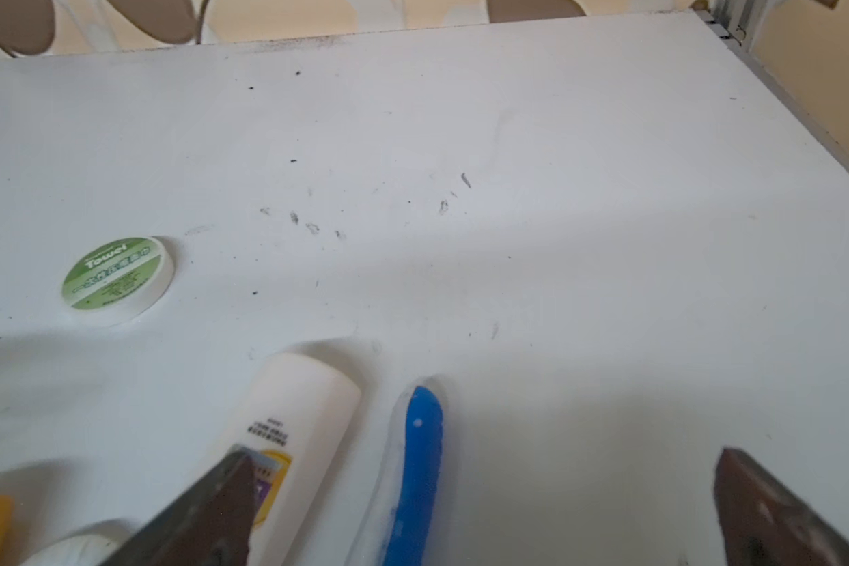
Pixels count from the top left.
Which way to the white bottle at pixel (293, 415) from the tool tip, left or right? left
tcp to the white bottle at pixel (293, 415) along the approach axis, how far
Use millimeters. 65
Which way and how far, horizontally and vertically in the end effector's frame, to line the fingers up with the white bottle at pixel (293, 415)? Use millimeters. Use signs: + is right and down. -73, 56
